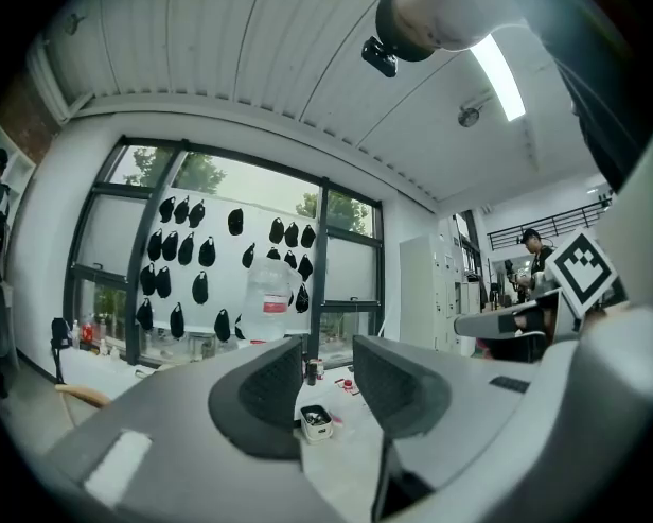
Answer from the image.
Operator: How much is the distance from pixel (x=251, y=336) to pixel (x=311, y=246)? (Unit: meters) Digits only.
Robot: 1.09
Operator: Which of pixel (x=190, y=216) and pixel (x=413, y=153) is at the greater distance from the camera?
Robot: pixel (x=413, y=153)
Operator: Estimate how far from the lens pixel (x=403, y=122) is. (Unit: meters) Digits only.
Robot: 1.26
